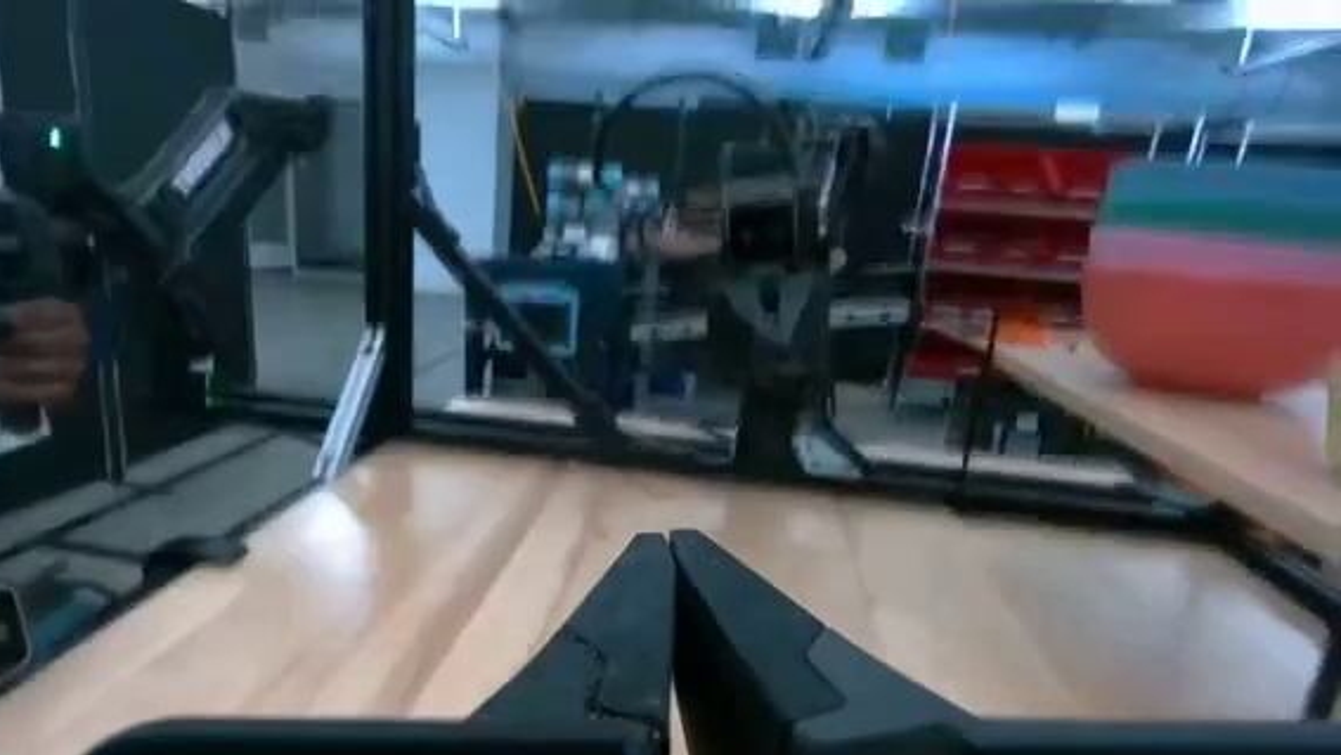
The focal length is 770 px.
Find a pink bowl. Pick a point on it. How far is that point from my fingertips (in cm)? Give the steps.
Where the fingertips would meet: at (660, 560), depth: about 10.9 cm
Pink bowl: at (1212, 308), depth: about 40.4 cm
Forward = object depth - fingertip depth = 40.4 - 10.9 = 29.5 cm
Right of the fingertips: about 32.3 cm
Down from the fingertips: about -8.3 cm
Total distance = sqrt(forward^2 + right^2 + down^2) = sqrt(29.5^2 + 32.3^2 + (-8.3)^2) = 44.5 cm
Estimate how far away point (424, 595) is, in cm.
45.5
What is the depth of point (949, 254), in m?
3.767
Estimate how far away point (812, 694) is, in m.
0.061
